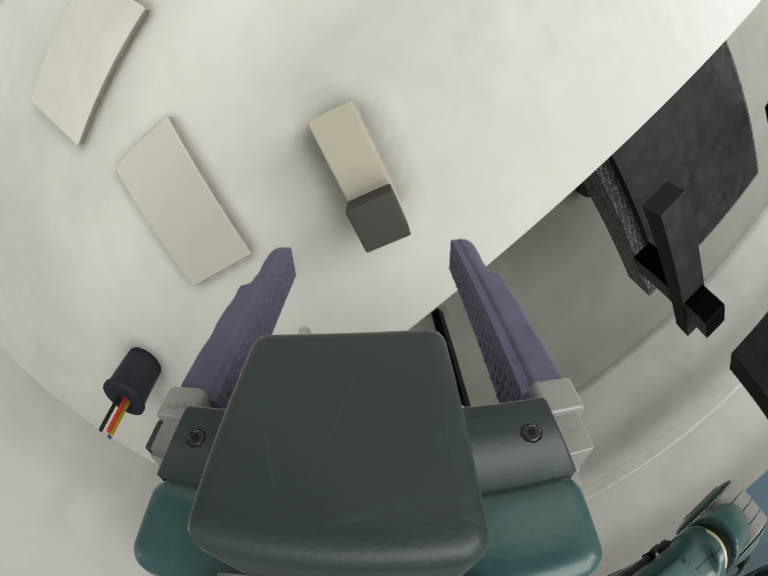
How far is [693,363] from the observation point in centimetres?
131.8

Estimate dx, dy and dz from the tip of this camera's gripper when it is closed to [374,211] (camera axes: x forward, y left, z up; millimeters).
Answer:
(146, 3, 58)

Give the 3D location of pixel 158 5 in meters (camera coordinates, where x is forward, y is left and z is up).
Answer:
(0.234, 0.282, 0.354)

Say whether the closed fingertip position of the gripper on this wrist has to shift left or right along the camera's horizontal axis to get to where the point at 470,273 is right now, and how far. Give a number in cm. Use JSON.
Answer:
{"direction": "right", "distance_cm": 4.2}

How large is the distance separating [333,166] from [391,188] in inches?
2.55

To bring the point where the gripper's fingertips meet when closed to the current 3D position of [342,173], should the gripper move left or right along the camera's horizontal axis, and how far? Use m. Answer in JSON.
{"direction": "left", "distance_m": 0.036}

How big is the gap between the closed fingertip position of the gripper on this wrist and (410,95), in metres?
0.267

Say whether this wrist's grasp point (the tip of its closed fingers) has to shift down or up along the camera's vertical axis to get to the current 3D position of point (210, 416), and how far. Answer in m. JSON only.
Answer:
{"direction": "down", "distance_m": 0.043}

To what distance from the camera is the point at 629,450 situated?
1.377 meters

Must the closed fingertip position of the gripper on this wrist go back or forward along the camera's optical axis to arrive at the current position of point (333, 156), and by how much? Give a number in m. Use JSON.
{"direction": "forward", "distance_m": 0.147}

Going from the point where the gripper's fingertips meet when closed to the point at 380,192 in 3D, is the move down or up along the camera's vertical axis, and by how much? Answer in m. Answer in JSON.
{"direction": "up", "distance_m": 0.078}

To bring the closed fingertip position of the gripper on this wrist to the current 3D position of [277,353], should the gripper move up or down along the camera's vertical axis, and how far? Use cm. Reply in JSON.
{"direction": "down", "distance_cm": 2.5}

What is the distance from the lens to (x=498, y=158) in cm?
37.7

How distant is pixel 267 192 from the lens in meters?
0.389

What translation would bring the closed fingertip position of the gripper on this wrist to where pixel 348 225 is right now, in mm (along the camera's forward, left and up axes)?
(252, 39, 65)

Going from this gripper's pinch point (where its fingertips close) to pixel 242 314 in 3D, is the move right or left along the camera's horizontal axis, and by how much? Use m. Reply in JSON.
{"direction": "left", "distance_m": 0.044}

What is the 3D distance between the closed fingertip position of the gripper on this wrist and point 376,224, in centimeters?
16.0

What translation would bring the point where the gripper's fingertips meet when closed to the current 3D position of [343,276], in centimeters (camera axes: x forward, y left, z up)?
(29.2, 5.0, 0.0)

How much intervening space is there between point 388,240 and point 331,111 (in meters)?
0.143

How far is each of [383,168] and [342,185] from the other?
0.152 ft
